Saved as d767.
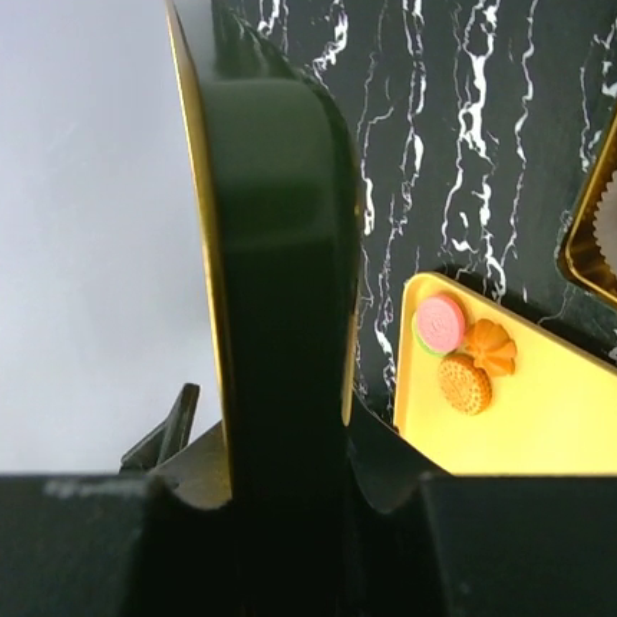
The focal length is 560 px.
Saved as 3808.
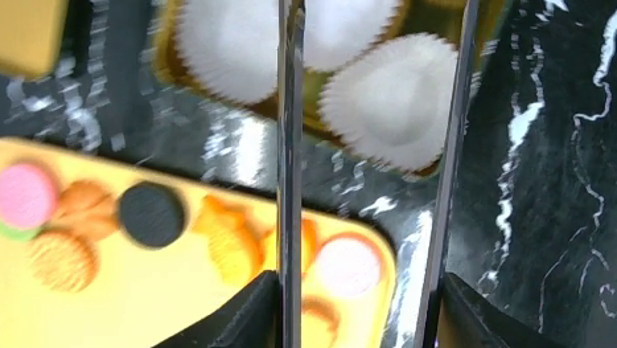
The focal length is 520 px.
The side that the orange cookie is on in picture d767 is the right.
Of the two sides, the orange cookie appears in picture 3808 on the left.
